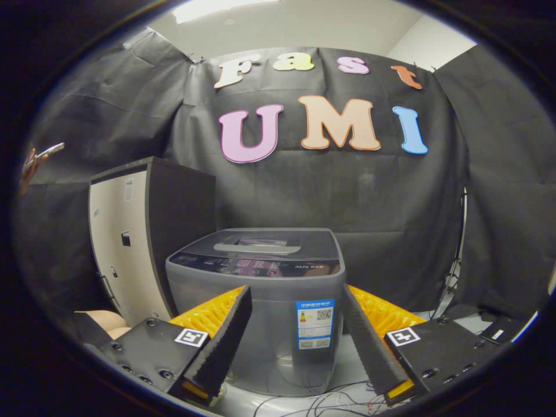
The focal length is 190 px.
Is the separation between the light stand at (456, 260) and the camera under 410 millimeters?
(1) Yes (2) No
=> 2
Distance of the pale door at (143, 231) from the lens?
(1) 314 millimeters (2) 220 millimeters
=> 1
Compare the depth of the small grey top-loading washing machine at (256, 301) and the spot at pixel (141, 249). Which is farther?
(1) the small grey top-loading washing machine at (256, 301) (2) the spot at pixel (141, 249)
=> 2
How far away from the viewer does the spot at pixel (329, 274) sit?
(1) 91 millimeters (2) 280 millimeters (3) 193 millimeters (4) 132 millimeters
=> 2
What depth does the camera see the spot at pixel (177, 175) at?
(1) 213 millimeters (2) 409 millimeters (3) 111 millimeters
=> 2
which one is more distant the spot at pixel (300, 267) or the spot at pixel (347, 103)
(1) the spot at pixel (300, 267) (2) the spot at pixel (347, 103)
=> 2
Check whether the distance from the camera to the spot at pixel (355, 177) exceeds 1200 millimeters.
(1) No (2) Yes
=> 1
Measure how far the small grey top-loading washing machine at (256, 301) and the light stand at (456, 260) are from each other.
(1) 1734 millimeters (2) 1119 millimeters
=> 2
